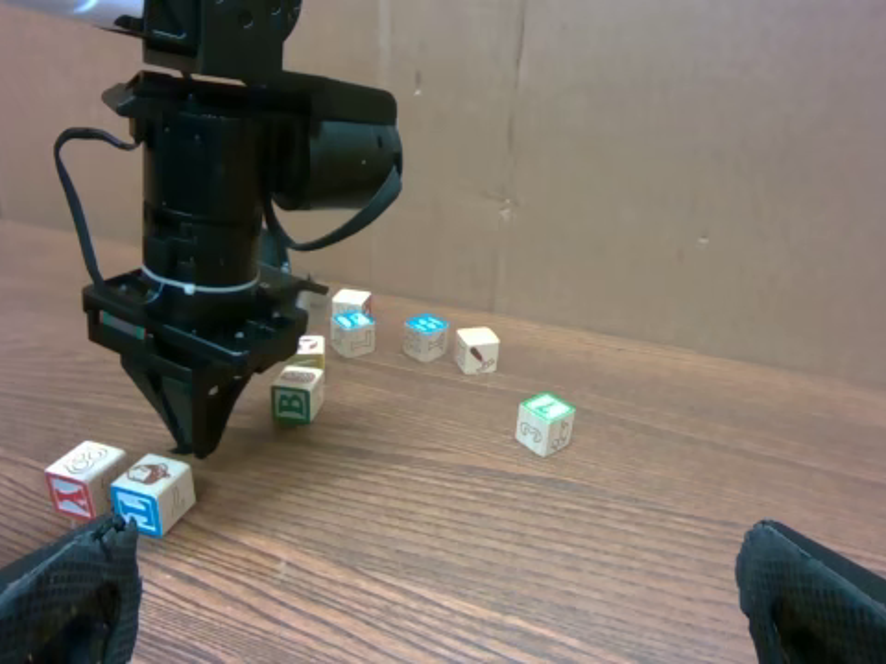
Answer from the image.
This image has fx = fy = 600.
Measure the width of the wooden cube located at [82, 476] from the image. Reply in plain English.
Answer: Something like 34 millimeters.
